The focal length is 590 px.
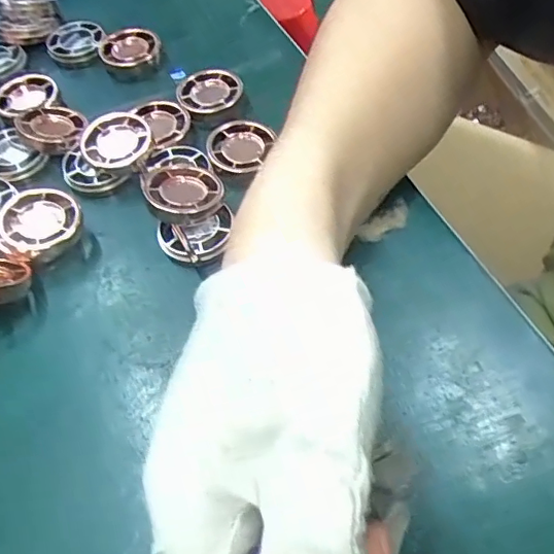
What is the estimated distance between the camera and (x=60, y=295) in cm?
29.2

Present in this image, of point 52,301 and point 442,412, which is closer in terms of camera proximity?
point 442,412

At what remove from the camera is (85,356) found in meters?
0.270

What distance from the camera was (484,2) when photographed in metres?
0.290

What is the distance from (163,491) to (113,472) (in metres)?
0.090

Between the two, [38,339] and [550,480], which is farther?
[38,339]

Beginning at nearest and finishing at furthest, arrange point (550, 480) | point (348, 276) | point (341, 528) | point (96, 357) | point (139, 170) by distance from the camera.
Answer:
point (341, 528) → point (348, 276) → point (550, 480) → point (96, 357) → point (139, 170)

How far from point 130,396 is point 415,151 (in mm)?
175

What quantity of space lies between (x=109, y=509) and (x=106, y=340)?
3.03 inches

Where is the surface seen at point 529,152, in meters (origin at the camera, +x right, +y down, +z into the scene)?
(0.354, -0.174, 0.829)

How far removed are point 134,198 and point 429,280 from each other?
0.159m

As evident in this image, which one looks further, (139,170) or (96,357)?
(139,170)

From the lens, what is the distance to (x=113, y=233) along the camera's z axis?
308mm

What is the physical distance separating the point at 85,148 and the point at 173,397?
19.3cm

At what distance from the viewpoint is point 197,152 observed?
1.062 feet

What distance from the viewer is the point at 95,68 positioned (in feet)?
1.281

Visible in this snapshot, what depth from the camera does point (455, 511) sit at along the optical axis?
0.219 metres

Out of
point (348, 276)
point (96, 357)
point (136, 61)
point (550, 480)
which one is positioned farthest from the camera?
point (136, 61)

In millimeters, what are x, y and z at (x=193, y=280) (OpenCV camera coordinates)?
(-40, 2, 285)

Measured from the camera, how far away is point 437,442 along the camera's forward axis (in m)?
0.236

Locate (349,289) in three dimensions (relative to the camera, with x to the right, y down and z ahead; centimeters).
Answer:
(2.2, 0.4, 18.0)

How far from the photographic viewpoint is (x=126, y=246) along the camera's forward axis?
0.300 m

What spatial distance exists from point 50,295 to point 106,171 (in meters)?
0.072
